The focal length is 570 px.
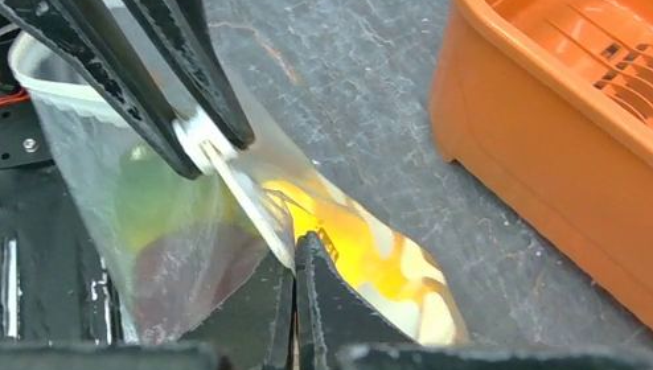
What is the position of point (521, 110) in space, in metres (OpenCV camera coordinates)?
(0.111, -0.043, 0.331)

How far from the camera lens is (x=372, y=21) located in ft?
1.730

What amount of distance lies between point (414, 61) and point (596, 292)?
23.7 centimetres

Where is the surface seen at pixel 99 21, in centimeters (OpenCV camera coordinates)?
(-4.7, -3.4, 11.7)

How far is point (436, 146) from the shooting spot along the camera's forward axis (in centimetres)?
45.4

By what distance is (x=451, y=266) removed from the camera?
0.414 metres

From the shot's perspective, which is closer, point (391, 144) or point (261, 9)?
point (391, 144)

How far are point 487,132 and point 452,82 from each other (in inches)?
1.57

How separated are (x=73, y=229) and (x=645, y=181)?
36.3 cm

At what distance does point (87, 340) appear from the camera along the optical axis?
0.370 metres

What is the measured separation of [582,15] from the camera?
512 millimetres

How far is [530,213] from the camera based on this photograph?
39.8 centimetres

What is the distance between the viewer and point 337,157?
0.452 m

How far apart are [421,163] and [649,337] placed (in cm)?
19.8

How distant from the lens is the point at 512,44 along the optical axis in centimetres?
29.8

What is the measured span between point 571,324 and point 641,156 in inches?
6.47

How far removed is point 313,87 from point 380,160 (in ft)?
0.289

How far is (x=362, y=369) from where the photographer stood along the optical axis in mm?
34

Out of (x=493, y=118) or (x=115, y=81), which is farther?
(x=493, y=118)

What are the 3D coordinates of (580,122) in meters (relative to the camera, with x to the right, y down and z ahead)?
(0.131, -0.032, 0.299)

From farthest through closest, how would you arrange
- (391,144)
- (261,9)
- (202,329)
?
1. (261,9)
2. (391,144)
3. (202,329)

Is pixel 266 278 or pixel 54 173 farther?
pixel 54 173

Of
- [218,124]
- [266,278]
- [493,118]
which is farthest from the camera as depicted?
[493,118]
